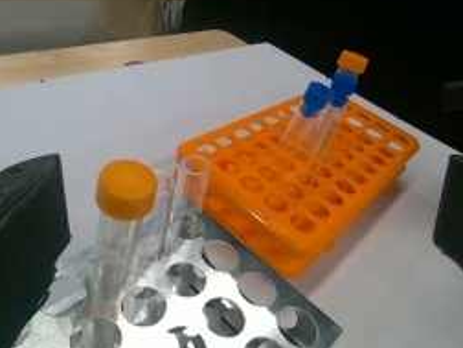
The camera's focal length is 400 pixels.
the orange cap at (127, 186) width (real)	1.9 cm
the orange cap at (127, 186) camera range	13.8 cm
